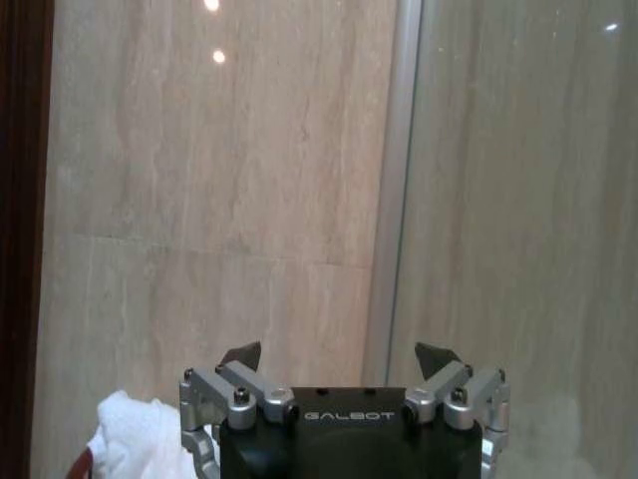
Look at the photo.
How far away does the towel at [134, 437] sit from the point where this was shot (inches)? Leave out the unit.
17.4
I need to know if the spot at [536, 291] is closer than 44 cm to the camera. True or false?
False.
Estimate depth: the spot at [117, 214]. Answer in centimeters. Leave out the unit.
47.4
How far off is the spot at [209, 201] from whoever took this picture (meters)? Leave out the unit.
0.507
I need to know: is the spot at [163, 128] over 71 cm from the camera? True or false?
False.
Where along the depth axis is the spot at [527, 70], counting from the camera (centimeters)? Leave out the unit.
64.7
